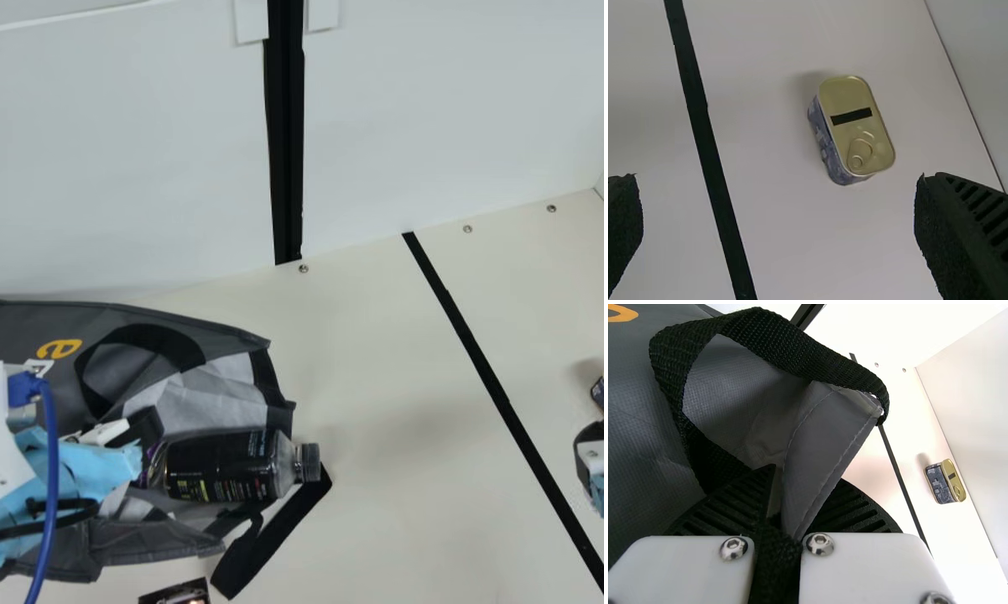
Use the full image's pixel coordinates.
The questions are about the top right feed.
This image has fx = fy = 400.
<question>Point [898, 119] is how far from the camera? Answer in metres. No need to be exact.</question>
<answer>The depth is 0.45 metres.</answer>
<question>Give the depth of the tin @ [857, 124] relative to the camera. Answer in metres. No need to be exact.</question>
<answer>0.38 metres.</answer>
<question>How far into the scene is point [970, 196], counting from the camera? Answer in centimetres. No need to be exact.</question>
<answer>Point [970, 196] sits about 10 centimetres away.</answer>
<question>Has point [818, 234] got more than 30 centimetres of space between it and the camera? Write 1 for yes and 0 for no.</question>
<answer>1</answer>
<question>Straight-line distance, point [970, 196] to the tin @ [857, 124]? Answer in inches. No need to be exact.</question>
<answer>11 inches</answer>
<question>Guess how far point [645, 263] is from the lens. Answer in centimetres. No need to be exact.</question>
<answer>Depth: 34 centimetres.</answer>
